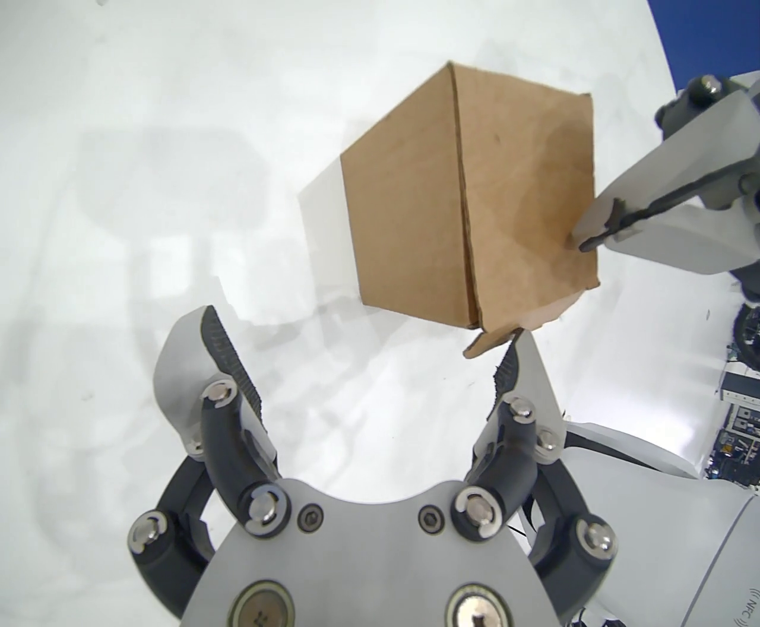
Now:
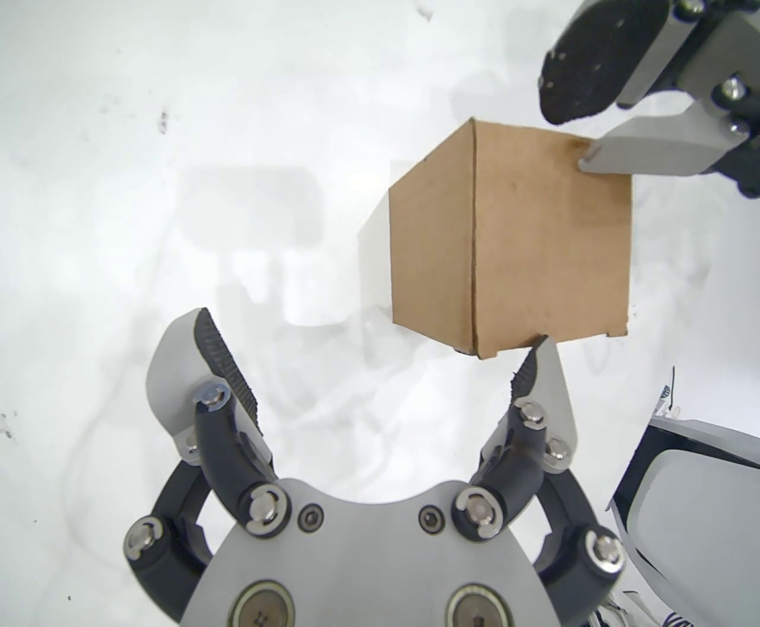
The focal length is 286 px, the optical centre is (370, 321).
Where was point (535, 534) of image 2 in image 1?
hidden
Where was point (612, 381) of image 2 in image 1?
hidden
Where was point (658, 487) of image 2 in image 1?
hidden
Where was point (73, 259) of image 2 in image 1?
out of view
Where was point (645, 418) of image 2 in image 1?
hidden
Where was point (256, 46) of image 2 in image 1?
out of view
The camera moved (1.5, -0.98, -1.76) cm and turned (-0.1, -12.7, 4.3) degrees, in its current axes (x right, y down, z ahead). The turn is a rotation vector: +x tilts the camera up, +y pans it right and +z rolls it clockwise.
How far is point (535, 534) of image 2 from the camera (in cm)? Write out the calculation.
Same point in image 1: hidden, so can't triangulate
Depth by eye: about 23.7 cm
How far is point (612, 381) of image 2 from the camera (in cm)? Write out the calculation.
Same point in image 1: hidden, so can't triangulate
Depth by eye: about 23.8 cm
